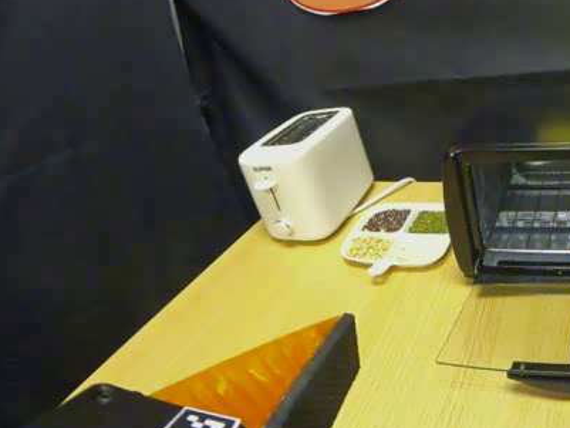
What depth would a depth sensor at the camera report for the spot at pixel [341, 44]?
Answer: approx. 0.733 m
From the camera, how far is the spot at pixel [503, 77]?
Answer: approx. 0.617 m
does the white toaster at [302, 172] sit further than 0.3 m away from the lens
Answer: yes
The spot at pixel [168, 367] is how far from the camera?
Answer: approx. 0.535 m
Estimate the camera's range to the handle at [545, 371].
Answer: approx. 0.308 m
What's the distance to the spot at pixel [381, 179] from the camera position?
Answer: approx. 0.829 m
what depth is the spot at pixel [297, 378] at
Answer: approx. 0.119 m
What's the z-distance of the spot at pixel [428, 292] from the camera?
Answer: approx. 0.505 m
